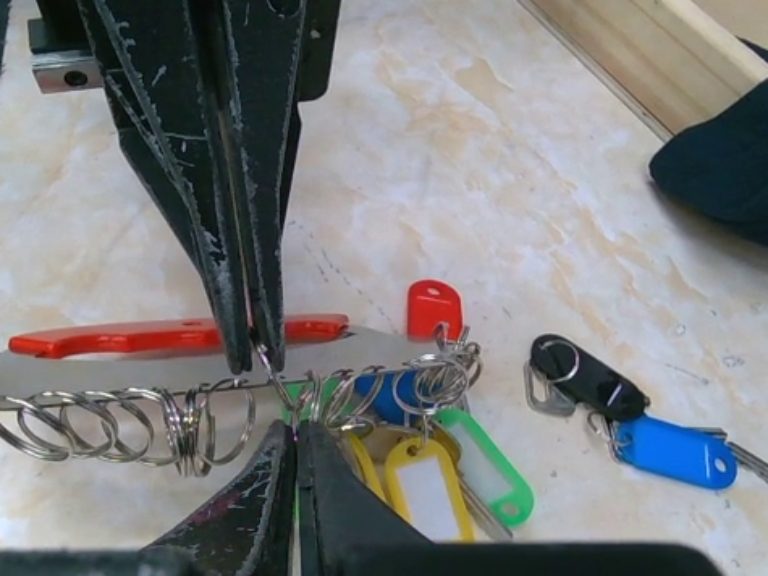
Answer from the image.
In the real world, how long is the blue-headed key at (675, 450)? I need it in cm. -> 5.2 cm
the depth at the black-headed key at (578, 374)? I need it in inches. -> 9.8 in
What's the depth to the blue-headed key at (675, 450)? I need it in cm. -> 24.1 cm
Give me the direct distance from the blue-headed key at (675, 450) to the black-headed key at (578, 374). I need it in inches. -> 1.8 in
